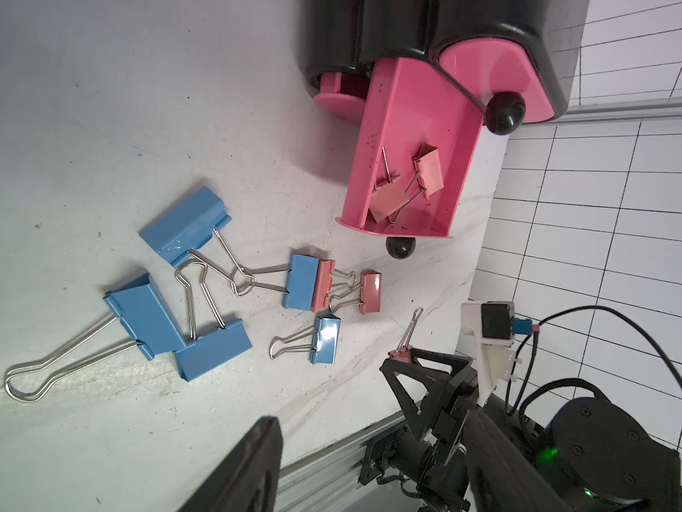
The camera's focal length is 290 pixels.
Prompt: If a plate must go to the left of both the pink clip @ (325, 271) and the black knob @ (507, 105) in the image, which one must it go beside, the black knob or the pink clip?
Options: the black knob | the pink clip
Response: the pink clip

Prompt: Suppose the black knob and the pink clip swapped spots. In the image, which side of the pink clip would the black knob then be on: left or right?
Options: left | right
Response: left

